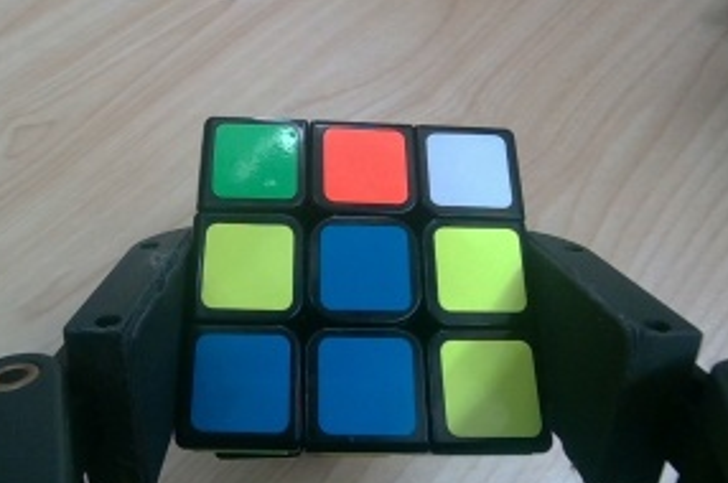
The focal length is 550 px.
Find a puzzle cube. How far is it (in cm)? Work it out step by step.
Position in the image: (362, 291)
Edge pixels: (194, 285), (525, 285)
Span in the image = 525 - 194 = 331 px
Actual span ~ 5.1 cm
Depth = focal length * actual span / span in the image = 550 * 5.1 / 331 = 8.5 cm
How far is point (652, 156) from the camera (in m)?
0.211
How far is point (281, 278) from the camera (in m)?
0.083
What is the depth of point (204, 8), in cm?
23.0
